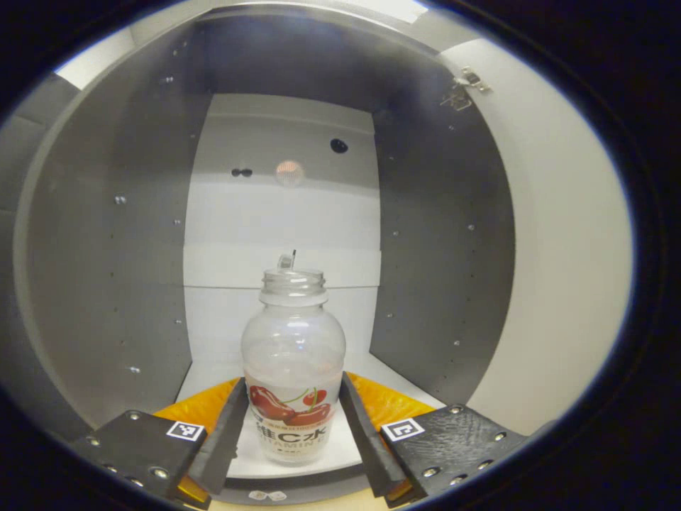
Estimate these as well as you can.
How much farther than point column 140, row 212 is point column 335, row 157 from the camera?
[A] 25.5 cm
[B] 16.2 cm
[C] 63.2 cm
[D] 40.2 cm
A
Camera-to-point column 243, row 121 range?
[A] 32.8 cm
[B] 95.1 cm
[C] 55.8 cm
A
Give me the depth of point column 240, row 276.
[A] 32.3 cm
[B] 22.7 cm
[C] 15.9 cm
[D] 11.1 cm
A
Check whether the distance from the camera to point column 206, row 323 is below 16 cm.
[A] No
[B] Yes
A
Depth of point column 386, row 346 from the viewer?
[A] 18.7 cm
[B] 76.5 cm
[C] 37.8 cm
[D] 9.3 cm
C
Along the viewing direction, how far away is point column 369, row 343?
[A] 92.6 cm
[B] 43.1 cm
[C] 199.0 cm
B
